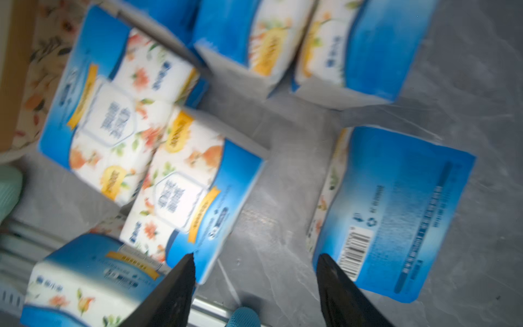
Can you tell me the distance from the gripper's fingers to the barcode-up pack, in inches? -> Roughly 5.0 inches.
